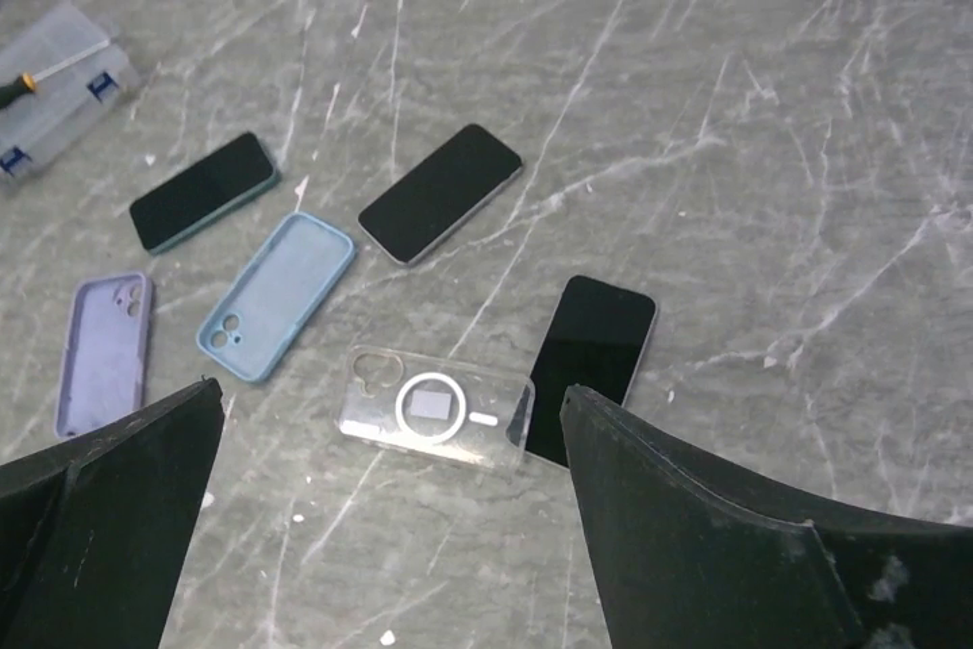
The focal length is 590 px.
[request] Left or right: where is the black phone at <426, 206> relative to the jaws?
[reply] Should be right.
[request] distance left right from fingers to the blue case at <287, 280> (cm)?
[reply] For the blue case at <287, 280>: 10.4 centimeters left.
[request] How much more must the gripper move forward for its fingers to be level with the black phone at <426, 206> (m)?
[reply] 0.326 meters more.
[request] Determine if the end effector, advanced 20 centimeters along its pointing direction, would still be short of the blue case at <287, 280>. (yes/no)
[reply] yes
